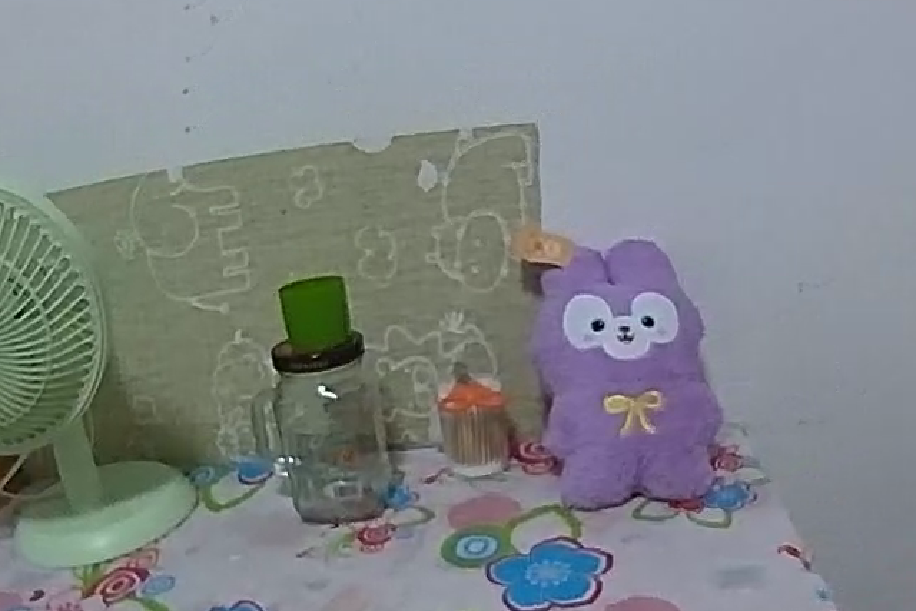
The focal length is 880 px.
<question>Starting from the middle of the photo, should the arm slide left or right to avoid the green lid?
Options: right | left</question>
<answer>right</answer>
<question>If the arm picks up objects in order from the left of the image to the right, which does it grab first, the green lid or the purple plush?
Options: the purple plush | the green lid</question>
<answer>the green lid</answer>
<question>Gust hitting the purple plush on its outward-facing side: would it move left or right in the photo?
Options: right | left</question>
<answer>left</answer>
